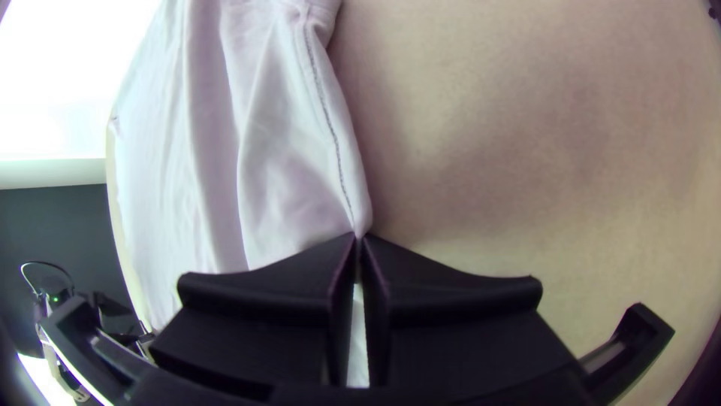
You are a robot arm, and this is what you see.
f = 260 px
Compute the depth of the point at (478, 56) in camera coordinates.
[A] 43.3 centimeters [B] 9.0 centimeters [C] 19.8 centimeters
[B] 9.0 centimeters
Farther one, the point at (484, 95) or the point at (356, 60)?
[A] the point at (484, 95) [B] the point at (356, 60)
[B] the point at (356, 60)
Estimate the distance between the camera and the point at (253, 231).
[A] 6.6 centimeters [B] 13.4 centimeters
[B] 13.4 centimeters
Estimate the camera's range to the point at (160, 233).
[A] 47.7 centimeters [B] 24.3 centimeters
[B] 24.3 centimeters
